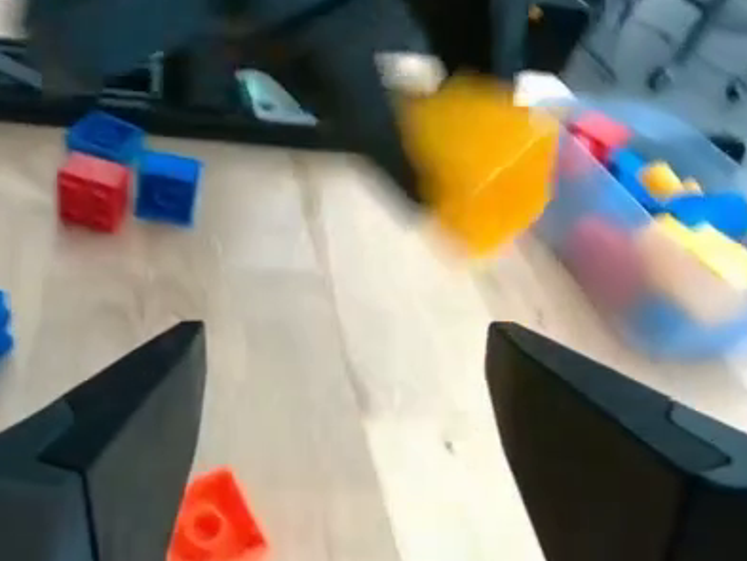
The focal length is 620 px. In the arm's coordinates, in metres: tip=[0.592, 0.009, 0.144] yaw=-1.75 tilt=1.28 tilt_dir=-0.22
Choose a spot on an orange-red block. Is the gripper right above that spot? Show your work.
Orange-red block: pixel (215, 522)
Going straight down, the gripper lands: below the image
Offset right in the image: about -0.017 m
Offset up in the image: about 0.030 m
Image right, in the arm's axes = (cos(yaw), sin(yaw)) = (cos(-1.75), sin(-1.75)) = (-0.178, -0.984)
Image up, in the arm's axes = (-sin(yaw), cos(yaw)) = (0.984, -0.178)
Move = offset right * image right + offset up * image up = -0.017 * (-0.178, -0.984) + 0.030 * (0.984, -0.178) = (0.033, 0.011) m
New position = tip + move = (0.592, 0.009) + (0.033, 0.011) = (0.625, 0.020) m
Distance to move = sqrt(0.033^2 + 0.011^2) = 0.035 m
Lined up (within 0.02 m)? 0.035 >= 0.02, so no
